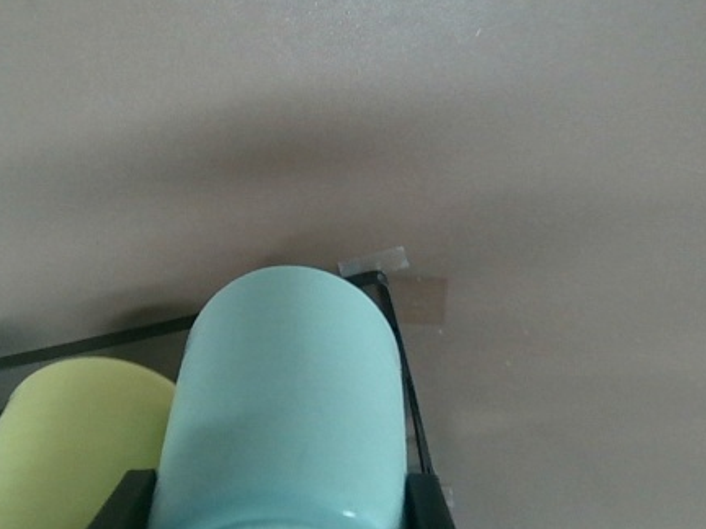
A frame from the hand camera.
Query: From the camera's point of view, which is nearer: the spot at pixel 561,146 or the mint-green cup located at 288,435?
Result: The mint-green cup located at 288,435.
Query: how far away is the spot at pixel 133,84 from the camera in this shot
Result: 256 mm.
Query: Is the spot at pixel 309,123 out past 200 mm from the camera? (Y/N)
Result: Y.
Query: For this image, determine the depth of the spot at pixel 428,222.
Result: 278 mm.
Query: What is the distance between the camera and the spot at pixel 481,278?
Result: 287 mm.
